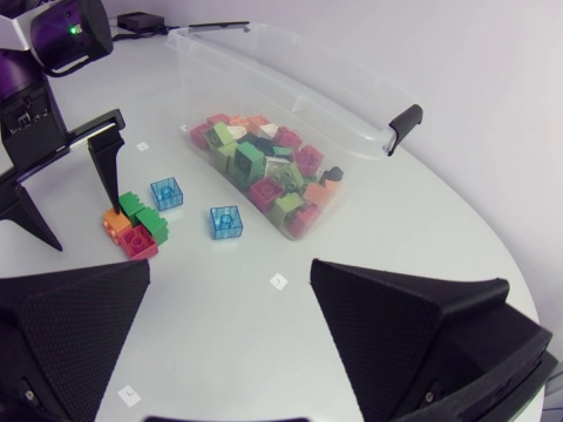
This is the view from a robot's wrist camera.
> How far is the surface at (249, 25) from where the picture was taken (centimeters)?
Seen from the camera, the surface at (249, 25) lies at a depth of 33.1 cm.
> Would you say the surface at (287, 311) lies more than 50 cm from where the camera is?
no
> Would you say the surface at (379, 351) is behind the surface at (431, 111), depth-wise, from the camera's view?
no
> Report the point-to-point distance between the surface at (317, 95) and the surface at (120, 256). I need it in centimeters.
Straight-line distance, the surface at (317, 95) to the surface at (120, 256): 33.6 cm.
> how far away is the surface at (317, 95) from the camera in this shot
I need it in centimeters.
From the viewpoint of this photo, the surface at (317, 95) is 36.2 cm away.
